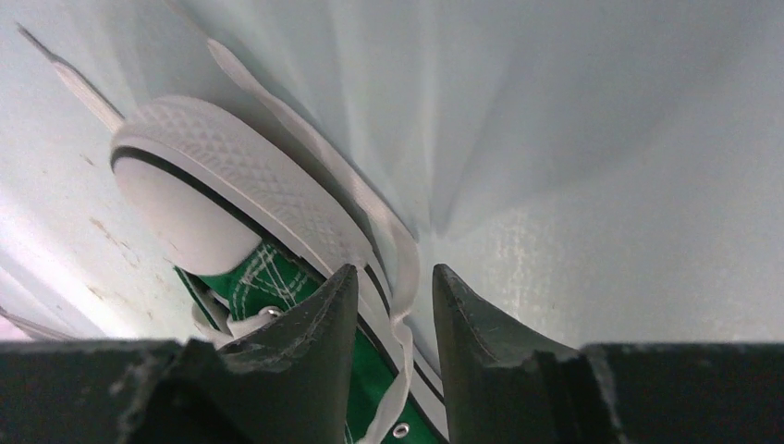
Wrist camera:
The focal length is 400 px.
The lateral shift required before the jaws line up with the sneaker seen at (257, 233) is 4.6cm to the left.
